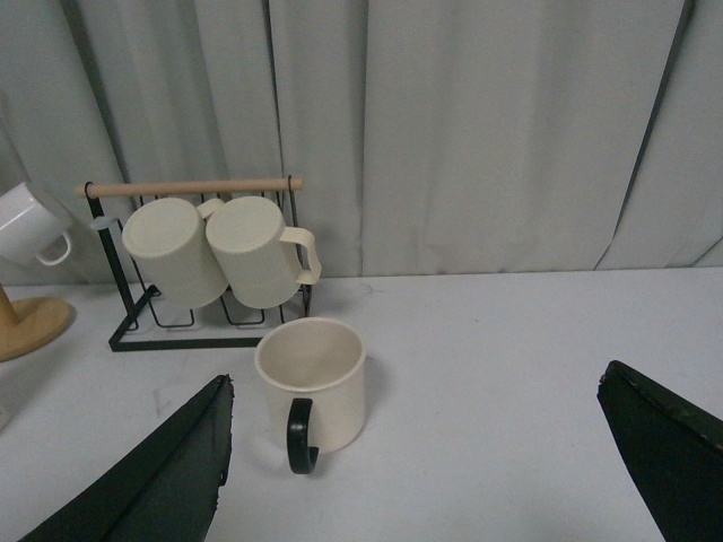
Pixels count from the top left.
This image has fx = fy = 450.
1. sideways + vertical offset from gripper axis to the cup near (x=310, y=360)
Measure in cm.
6.0 cm left; 22.2 cm down
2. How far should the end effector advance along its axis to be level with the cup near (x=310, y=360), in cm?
26.4 cm
